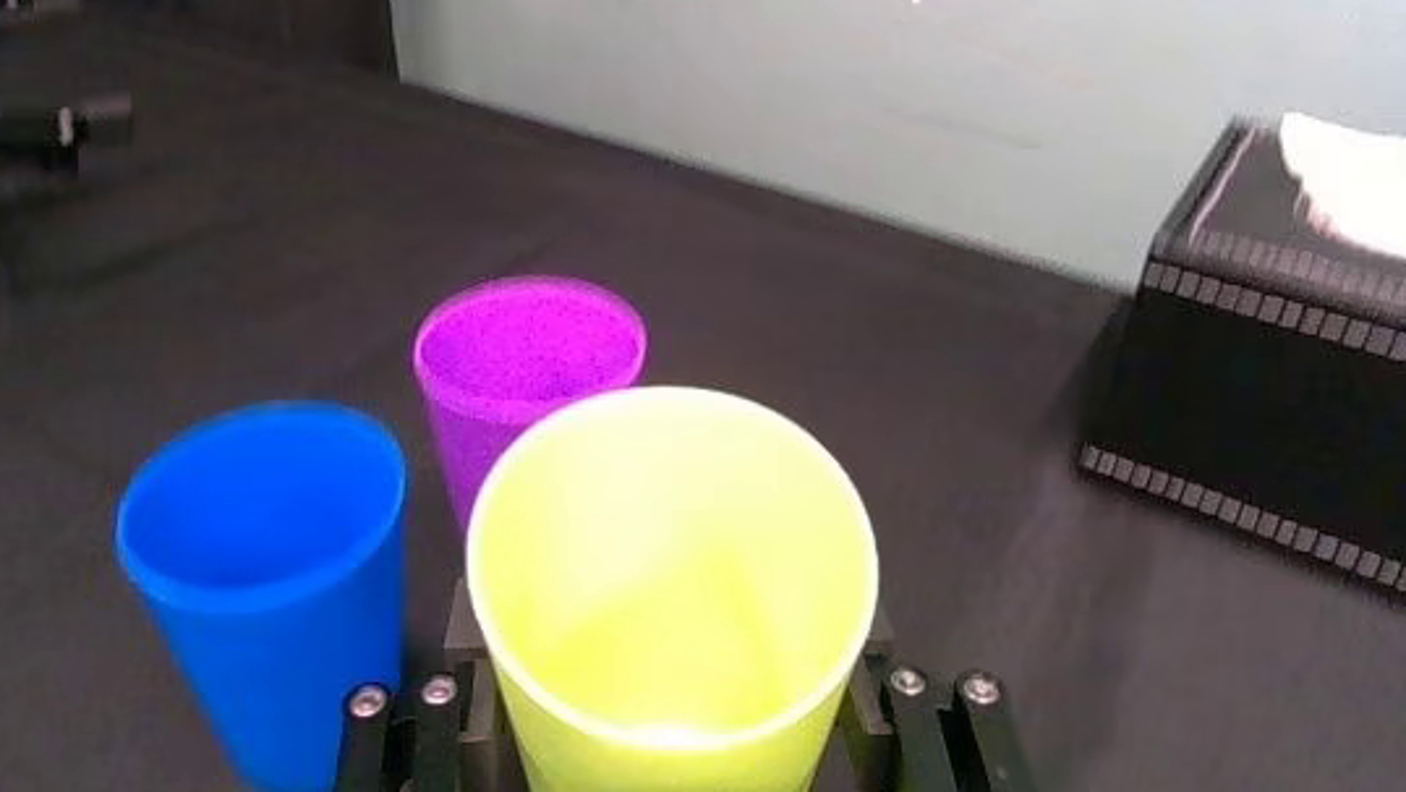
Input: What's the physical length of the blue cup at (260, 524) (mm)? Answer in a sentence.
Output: I'd put the blue cup at (260, 524) at 92 millimetres.
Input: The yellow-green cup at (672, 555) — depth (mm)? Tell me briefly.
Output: 181 millimetres, roughly.
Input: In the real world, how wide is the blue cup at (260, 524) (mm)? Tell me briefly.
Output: Maybe 56 millimetres.
